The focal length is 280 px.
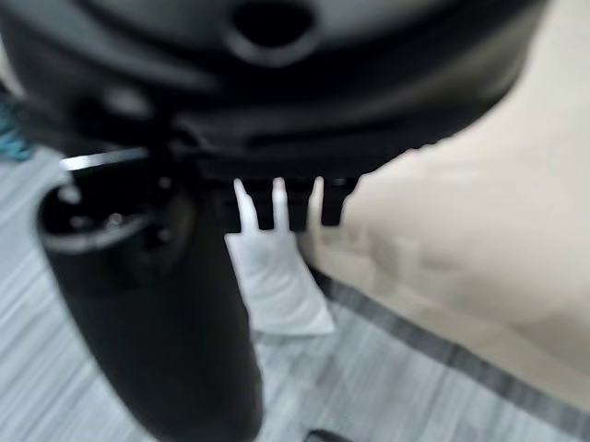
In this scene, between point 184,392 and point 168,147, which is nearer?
point 168,147

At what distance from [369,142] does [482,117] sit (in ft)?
0.09

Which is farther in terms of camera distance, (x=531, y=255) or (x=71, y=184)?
(x=531, y=255)

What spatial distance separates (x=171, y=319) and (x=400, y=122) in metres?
0.07

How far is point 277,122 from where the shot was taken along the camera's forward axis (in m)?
0.05

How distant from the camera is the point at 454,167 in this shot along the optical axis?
0.800 feet

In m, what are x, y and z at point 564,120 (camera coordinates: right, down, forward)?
(0.229, -0.094, 0.233)

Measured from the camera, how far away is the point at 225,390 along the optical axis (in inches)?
3.56

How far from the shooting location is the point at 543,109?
24.2cm

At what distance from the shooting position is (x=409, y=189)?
0.25 meters

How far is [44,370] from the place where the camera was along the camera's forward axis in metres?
0.73

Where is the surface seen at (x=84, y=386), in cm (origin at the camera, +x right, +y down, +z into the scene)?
(-51.4, 38.2, 68.1)

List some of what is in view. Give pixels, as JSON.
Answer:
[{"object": "white cushion", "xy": [277, 277]}]

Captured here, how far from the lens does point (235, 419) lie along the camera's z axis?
0.10m

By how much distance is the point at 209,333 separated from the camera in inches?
3.11

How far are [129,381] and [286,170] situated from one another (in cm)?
7.3

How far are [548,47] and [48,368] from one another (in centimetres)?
114.2

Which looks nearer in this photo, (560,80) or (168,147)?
(168,147)
